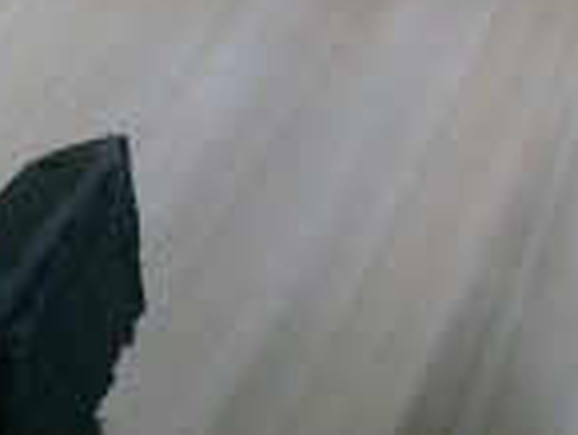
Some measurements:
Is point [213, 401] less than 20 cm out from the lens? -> Yes
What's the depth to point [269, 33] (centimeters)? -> 15.7 cm
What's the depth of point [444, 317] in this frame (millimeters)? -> 138 mm
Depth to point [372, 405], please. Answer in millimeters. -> 134 mm
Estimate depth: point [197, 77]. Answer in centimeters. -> 15.4 cm
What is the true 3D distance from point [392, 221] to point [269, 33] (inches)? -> 1.7 in
